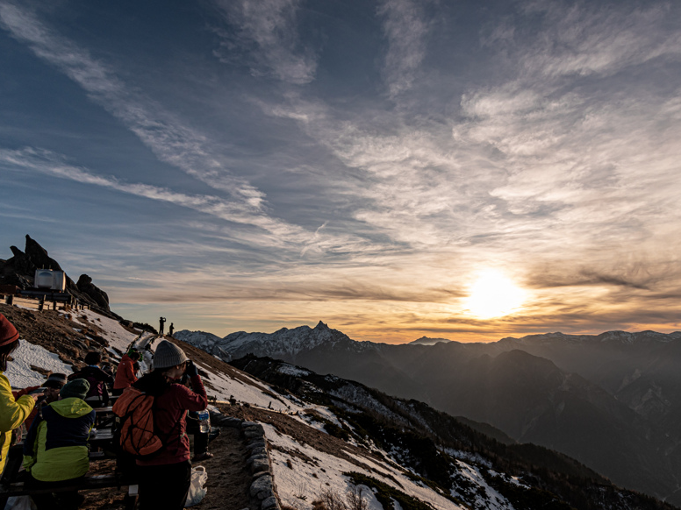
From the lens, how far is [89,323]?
37001 millimetres

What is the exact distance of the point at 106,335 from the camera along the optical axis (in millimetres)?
36234

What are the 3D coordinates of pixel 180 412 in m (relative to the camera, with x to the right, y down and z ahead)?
(-2.08, 2.11, 4.99)

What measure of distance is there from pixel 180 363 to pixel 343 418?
46.3 m

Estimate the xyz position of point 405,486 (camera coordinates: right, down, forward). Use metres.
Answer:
(4.54, 15.90, 24.06)

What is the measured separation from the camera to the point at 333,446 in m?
24.0

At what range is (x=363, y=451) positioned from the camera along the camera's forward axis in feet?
104

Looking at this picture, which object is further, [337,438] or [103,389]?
[337,438]

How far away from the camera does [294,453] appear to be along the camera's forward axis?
1455 cm

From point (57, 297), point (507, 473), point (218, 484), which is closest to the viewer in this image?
point (218, 484)

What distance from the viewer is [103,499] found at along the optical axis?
7.73 metres

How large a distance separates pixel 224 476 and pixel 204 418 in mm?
1522

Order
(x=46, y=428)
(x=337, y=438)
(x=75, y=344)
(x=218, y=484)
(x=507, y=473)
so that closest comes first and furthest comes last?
(x=46, y=428) → (x=218, y=484) → (x=75, y=344) → (x=337, y=438) → (x=507, y=473)

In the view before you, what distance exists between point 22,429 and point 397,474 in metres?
26.1

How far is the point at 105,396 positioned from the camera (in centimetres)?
1031

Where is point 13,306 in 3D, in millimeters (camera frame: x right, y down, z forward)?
(-23771, 3962, 29306)

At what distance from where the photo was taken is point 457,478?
44.6m

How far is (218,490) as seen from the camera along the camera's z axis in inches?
316

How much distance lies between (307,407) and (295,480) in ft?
118

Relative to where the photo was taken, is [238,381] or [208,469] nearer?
[208,469]

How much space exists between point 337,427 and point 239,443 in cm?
2697

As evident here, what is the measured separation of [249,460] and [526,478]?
88346 millimetres
